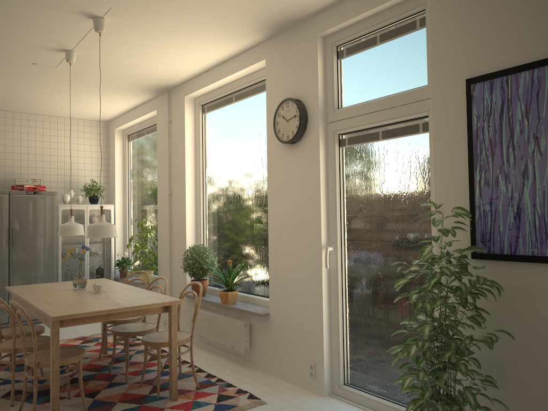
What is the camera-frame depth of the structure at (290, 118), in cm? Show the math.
Opposite edges: (290, 97), (290, 143)
Actual size parallel to the image plane ≈ 37.3 cm
Size in the image = 143 - 97 = 46 px
Focal length ≈ 470 px
Depth = focal length * actual size / size in the image = 470 * 37.3 / 46 = 381.1 cm
